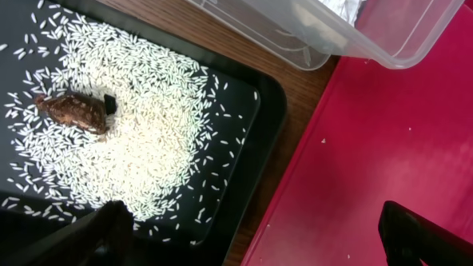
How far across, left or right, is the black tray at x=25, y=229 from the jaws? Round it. Left 18 centimeters.
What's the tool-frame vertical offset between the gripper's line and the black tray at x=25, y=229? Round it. Down 10 centimeters.
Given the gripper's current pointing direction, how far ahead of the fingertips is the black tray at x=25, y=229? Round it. 8 centimeters.
